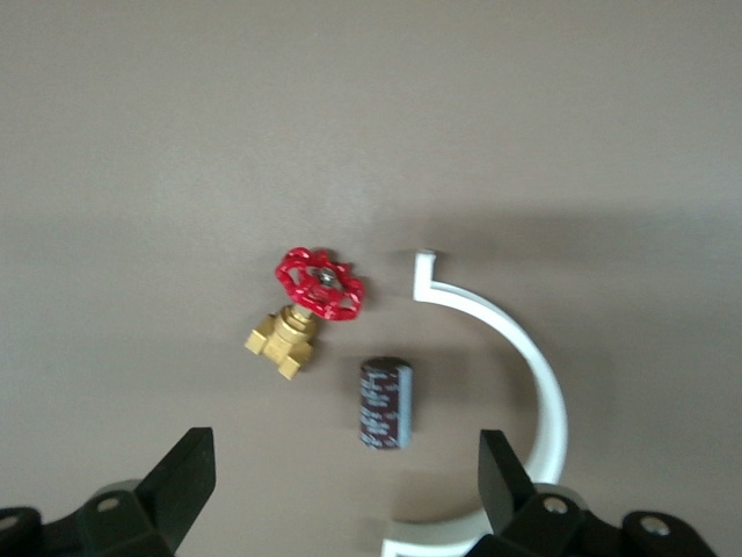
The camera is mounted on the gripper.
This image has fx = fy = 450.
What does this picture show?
It shows a small valve with a red wheel, a dark cylindrical capacitor and a white curved piece on a plain surface, with black gripper fingers at the bottom.
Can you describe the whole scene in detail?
A brass valve with a red handwheel, a dark cylindrical capacitor with pale printing, and a white C-shaped curved piece lie on a plain greyish-beige surface. Two black gripper fingers reach in from the bottom corners, the right one overlapping part of the white piece. Soft shadows fall to the right of the objects.
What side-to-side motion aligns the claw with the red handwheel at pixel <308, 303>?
Left by 2.3 centimetres.
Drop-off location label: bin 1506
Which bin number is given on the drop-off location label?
The label gives bin 1506.
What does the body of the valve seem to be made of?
Brass or a similar metal
